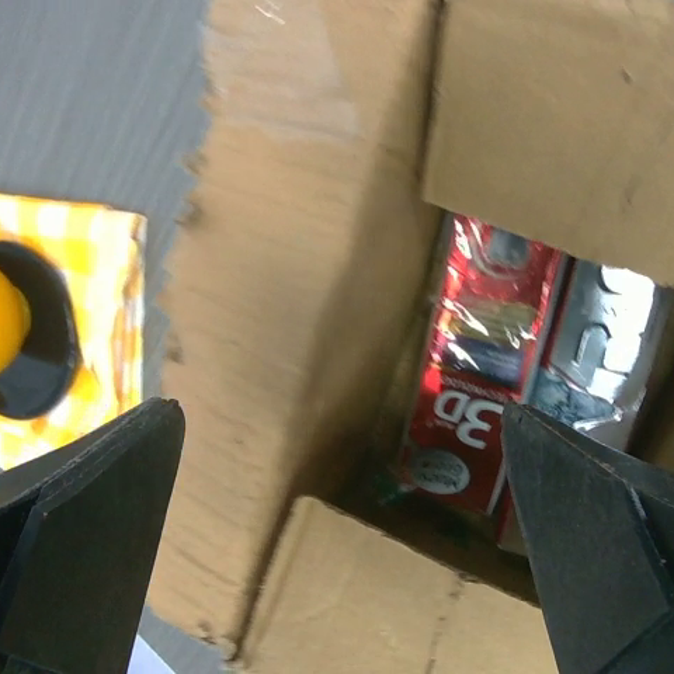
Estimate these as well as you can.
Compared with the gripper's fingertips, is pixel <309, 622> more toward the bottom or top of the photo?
bottom
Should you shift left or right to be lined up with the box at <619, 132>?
right
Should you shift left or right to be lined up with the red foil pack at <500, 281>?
right
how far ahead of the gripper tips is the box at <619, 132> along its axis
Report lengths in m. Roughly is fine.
0.05 m
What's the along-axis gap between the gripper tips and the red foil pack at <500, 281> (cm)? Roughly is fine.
12 cm
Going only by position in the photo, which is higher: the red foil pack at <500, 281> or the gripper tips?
the red foil pack at <500, 281>
